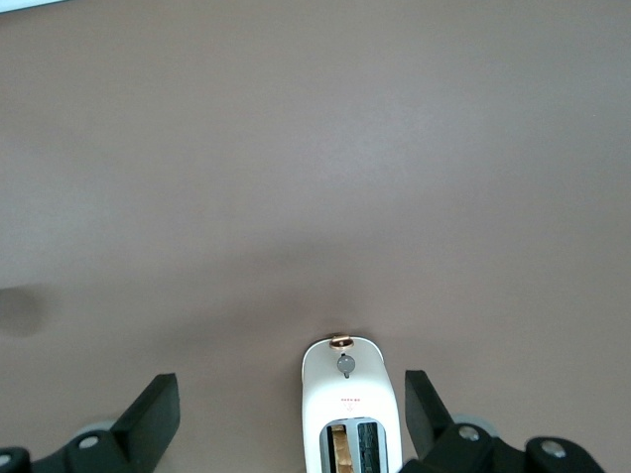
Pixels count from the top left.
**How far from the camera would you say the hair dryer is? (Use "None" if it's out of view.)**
None

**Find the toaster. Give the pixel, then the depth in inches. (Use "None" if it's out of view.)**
(347, 406), 19.9 in

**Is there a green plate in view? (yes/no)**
No.

